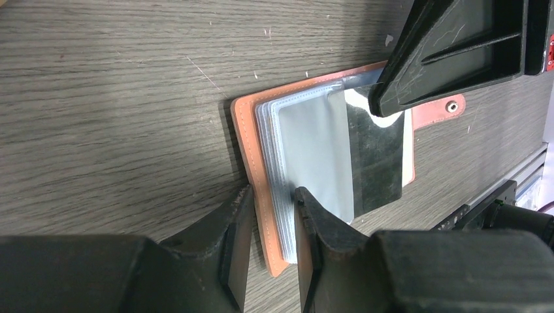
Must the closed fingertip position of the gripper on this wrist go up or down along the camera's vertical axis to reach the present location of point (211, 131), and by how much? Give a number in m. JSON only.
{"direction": "up", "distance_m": 0.031}

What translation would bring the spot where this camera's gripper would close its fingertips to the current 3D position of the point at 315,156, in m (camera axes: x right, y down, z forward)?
(0.024, -0.019, 0.006)

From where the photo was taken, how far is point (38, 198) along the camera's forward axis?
0.324ft

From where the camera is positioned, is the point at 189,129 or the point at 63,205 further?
the point at 189,129

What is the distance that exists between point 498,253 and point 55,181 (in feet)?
0.414

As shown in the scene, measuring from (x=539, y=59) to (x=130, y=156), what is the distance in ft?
0.686

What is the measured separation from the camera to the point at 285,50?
0.150 meters

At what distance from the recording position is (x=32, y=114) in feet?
0.308

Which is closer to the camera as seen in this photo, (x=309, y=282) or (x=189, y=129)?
(x=309, y=282)

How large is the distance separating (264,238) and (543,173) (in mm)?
699

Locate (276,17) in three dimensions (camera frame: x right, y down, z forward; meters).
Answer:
(0.000, -0.072, 0.143)

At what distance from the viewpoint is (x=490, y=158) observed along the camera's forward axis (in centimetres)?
37.7

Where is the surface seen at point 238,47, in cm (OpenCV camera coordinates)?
(-1.8, -5.3, 13.4)

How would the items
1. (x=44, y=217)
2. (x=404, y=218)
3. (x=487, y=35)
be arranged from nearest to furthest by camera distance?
(x=44, y=217) → (x=487, y=35) → (x=404, y=218)

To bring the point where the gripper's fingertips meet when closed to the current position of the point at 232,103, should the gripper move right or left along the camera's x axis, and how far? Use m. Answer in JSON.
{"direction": "left", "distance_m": 0.019}

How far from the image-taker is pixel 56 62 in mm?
95

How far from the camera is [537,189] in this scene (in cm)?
57.3

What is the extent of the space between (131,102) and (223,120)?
0.040 m

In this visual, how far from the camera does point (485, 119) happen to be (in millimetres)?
341

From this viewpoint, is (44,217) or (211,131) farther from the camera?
(211,131)

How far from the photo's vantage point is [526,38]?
15.0 cm

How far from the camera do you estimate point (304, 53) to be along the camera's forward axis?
0.157m

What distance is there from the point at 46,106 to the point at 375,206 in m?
0.187

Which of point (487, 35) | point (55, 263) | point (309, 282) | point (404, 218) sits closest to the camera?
point (55, 263)

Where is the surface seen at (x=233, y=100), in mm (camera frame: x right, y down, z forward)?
(-21, -28, 137)

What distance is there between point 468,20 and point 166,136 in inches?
6.71

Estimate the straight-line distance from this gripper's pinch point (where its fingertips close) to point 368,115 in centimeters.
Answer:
7.8
